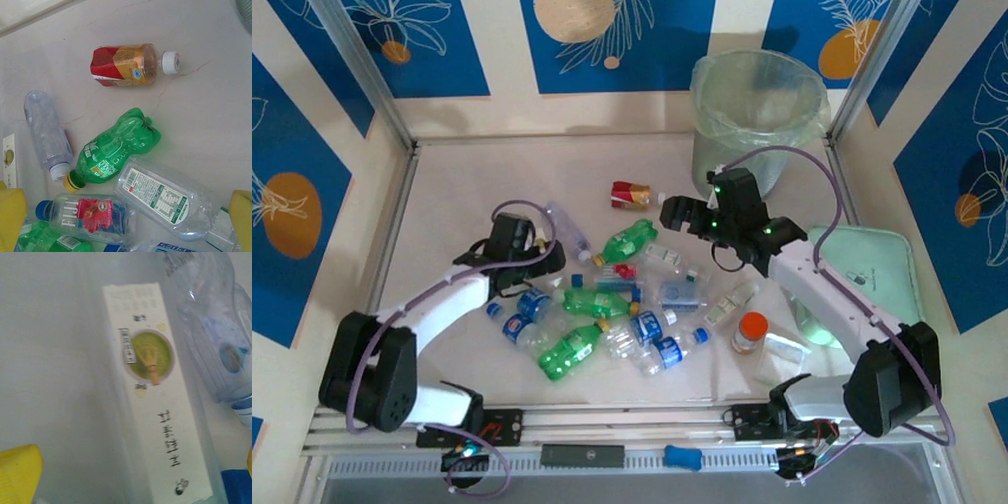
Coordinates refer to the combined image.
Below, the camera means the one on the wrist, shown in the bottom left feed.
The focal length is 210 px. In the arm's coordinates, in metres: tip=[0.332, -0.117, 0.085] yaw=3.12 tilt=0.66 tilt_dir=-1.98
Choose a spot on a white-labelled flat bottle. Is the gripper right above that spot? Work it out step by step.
White-labelled flat bottle: at (230, 352)
Where the gripper would land: (138, 449)
Error right in the image ~ 0.068 m
Error up in the image ~ 0.057 m
Image right, in the arm's axes = (cos(yaw), sin(yaw)) = (cos(3.12), sin(3.12)) = (-1.000, 0.022)
Image up, in the arm's axes = (-sin(yaw), cos(yaw)) = (-0.022, -1.000)
Move = error right * image right + error up * image up = 0.068 * (-1.000, 0.022) + 0.057 * (-0.022, -1.000) = (-0.069, -0.056) m
New position = tip + move = (0.332, -0.117) + (-0.069, -0.056) = (0.263, -0.173) m
Distance to move = sqrt((-0.069)**2 + (-0.056)**2) = 0.089 m
Lined up (within 0.02 m)? 0.089 >= 0.02, so no
